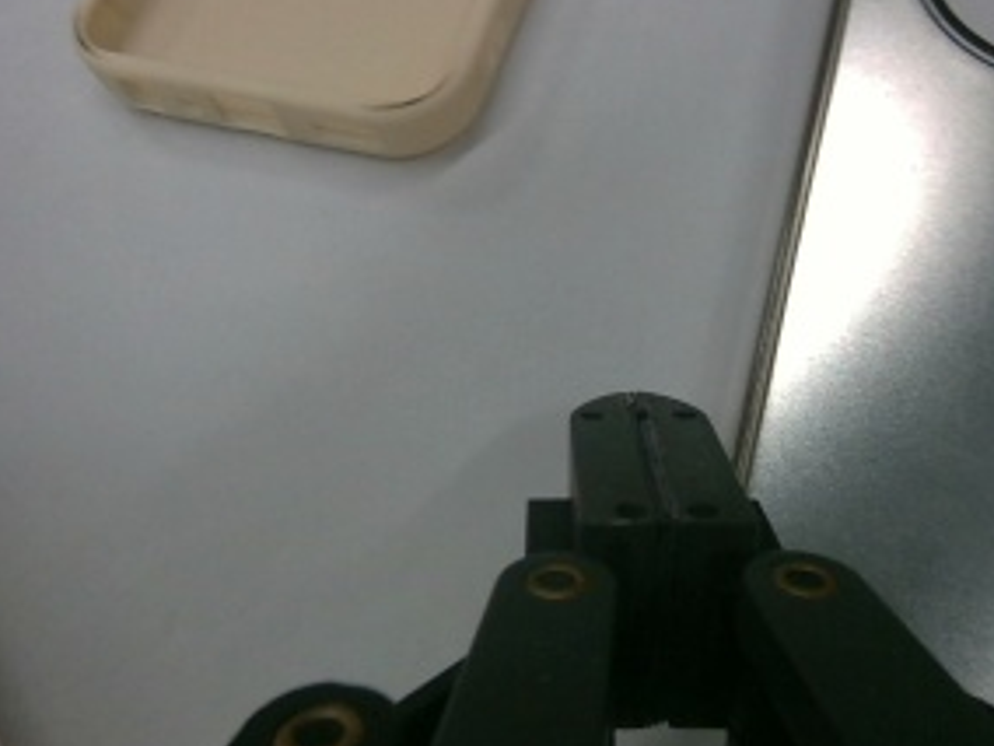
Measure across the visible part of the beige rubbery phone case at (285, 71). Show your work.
Actual size ~ 7.6 cm
Edge pixels: (96, 71), (495, 71)
Apparent size = 495 - 96 = 399 px
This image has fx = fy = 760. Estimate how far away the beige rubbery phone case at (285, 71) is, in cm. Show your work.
Depth = focal length * actual size / apparent size = 760 * 7.6 / 399 = 14.5 cm
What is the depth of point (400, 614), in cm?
11.3
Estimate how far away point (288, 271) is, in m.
0.13
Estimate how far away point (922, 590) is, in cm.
10.6
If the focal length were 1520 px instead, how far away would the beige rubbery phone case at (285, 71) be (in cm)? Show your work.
Depth = focal length * actual size / apparent size = 1520 * 7.6 / 399 = 29.0 cm
